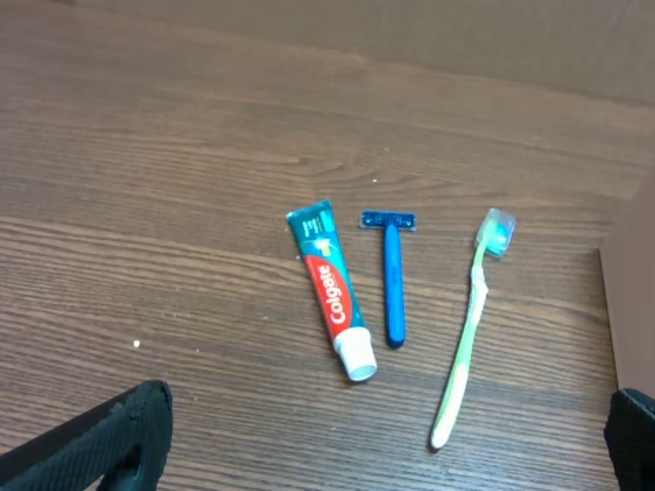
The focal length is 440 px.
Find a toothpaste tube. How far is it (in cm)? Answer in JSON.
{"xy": [311, 220], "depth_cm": 31.6}
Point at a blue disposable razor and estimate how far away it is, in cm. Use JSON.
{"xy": [393, 220], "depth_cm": 33.7}
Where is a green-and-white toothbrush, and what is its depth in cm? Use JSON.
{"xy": [498, 224], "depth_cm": 34.8}
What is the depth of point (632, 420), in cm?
8.6
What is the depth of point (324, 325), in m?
0.269
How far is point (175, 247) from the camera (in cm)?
29.5
